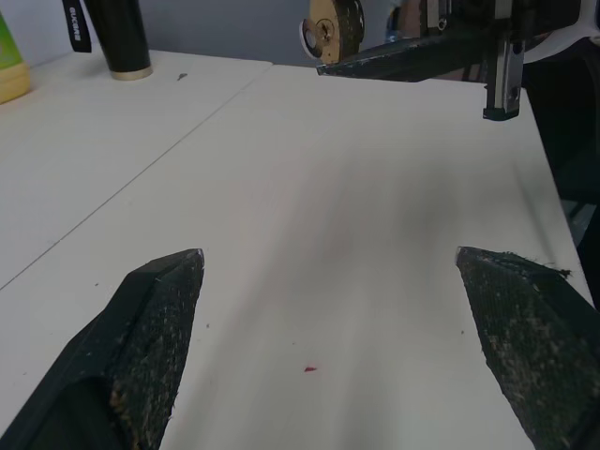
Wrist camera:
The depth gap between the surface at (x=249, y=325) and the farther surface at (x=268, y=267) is 36 mm.
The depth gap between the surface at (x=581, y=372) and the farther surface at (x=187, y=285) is 30 mm.
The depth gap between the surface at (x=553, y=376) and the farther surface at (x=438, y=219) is 233 mm.
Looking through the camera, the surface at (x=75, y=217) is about 311 mm away.
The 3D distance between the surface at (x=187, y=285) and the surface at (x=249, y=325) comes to 144 mm.
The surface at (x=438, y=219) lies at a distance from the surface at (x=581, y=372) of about 249 mm.
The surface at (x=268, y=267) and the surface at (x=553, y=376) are 208 mm apart.
